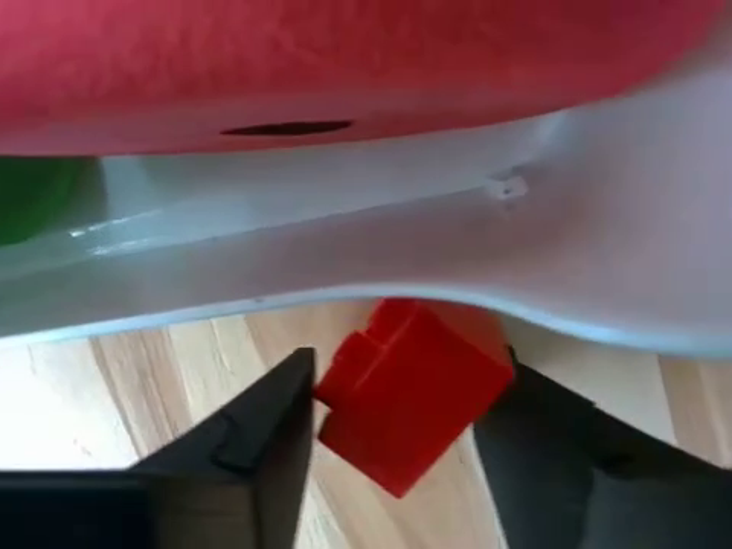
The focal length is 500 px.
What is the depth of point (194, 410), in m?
0.131
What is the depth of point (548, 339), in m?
0.112
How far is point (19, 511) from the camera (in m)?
0.035
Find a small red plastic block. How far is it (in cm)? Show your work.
Position in the image: (407, 401)
Opposite edges: (352, 465), (452, 329)
Apparent size = √((452 − 352)² + (465 − 329)²) = 169 px
Real size ≈ 2.9 cm
Distance from the camera = focal length × real size / apparent size = 500 × 2.9 / 169 = 8.6 cm
